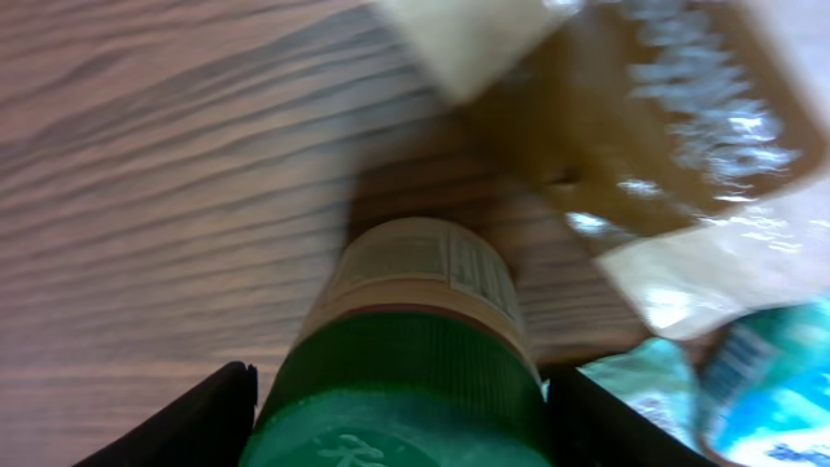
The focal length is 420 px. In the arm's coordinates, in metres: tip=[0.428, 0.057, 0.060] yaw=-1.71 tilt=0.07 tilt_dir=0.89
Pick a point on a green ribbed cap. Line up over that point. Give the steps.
Green ribbed cap: at (405, 393)
Going straight down, the gripper lands at: (422, 258)
Gap right in the picture ~ 0.000 m
Gap up in the picture ~ 0.018 m (measured parallel to the ground, though from here the point appears below the landing spot)
Picture right, in the arm's axes = (cos(yaw), sin(yaw)) = (cos(-1.71), sin(-1.71)) = (-0.139, -0.990)
Picture up, in the arm's axes = (-sin(yaw), cos(yaw)) = (0.990, -0.139)
Move = gap right * picture right + gap up * picture up = 0.000 * (-0.139, -0.990) + 0.018 * (0.990, -0.139) = (0.018, -0.003) m
New position = tip + move = (0.428, 0.057) + (0.018, -0.003) = (0.446, 0.054) m
Distance to move = sqrt(0.018**2 + (-0.003)**2) = 0.018 m
Lined up to begin with (within 0.02 m)? 0.018 < 0.02, so yes
